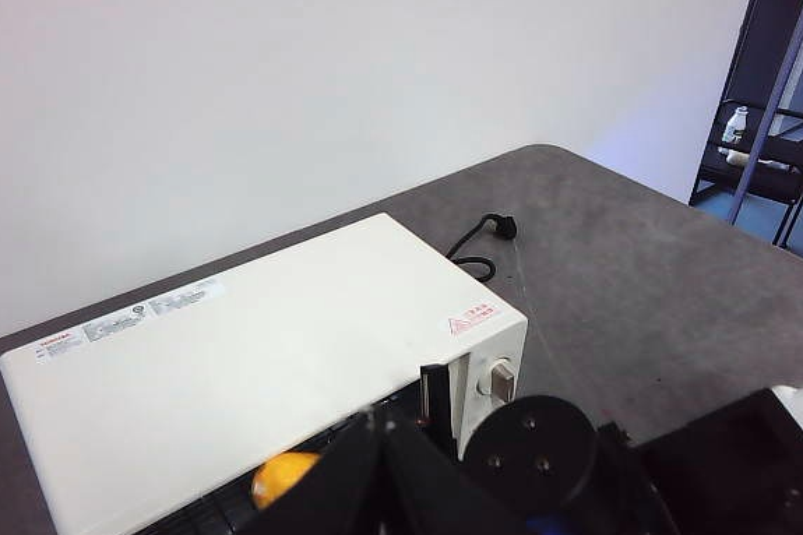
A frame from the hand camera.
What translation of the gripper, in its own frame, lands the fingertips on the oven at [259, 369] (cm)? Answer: 9.0 centimeters left, 14.0 centimeters down, 31.0 centimeters forward.
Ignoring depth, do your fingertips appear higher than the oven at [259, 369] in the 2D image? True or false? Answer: False.
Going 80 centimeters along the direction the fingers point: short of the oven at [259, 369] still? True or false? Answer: false
